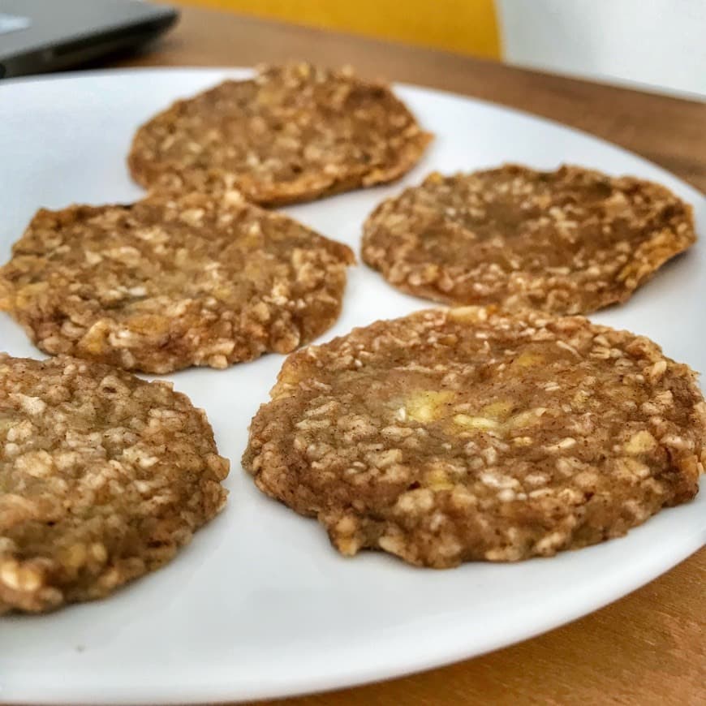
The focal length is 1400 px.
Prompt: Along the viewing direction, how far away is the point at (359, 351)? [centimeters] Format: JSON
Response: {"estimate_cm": 27.1}

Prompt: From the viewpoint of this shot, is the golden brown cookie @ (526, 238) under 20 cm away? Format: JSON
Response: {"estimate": false}

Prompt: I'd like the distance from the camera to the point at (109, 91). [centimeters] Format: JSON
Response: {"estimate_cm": 36.4}

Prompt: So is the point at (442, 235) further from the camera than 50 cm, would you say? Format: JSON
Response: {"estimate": false}

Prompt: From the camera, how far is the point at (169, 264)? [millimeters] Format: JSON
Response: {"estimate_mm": 293}

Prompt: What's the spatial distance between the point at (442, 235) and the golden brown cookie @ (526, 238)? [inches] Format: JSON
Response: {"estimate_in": 0.7}

